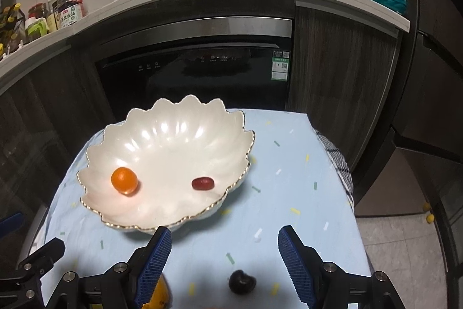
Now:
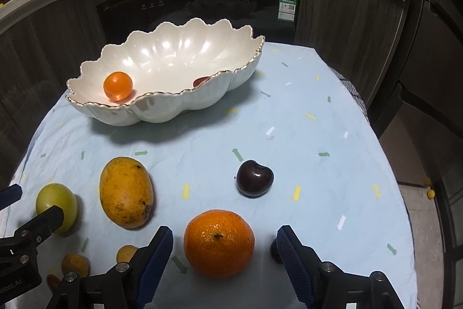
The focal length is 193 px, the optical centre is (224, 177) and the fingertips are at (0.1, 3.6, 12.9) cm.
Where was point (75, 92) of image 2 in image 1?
[86, 186]
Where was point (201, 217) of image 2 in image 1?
out of view
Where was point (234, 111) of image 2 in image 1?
[228, 212]
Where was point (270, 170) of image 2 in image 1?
[253, 278]
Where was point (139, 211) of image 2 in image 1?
[160, 308]
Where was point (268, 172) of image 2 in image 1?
[251, 280]
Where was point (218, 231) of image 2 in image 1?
out of view
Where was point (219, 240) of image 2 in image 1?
out of view
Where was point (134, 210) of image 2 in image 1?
[156, 308]
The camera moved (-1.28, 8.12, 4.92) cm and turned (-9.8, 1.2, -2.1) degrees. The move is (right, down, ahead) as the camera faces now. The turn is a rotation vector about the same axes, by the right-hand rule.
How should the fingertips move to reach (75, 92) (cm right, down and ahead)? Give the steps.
Match in image 1: (86, 186)
Lens distortion: too large to triangulate
Depth by eye ≈ 18.0 cm
Right of the camera ≈ -19.7 cm
Down from the camera ≈ -11.3 cm
From the fingertips = (right, down, depth) − fingertips = (-19.7, -11.3, 18.0) − (0.1, 3.6, 12.9) = (-19.8, -14.9, 5.1) cm
Between the fingers? no
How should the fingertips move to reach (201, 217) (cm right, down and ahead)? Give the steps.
Match in image 1: out of view, so can't triangulate
Depth by eye ≈ 12.2 cm
Right of the camera = (x − centre x) × depth / focal length = (201 − 224) × 12.2 / 193 = -1.5 cm
Down from the camera = (y − centre y) × depth / focal length = (217 − 177) × 12.2 / 193 = 2.5 cm
From the fingertips = (right, down, depth) − fingertips = (-1.5, 2.5, 12.2) − (0.1, 3.6, 12.9) = (-1.6, -1.1, -0.7) cm
Between the fingers? maybe
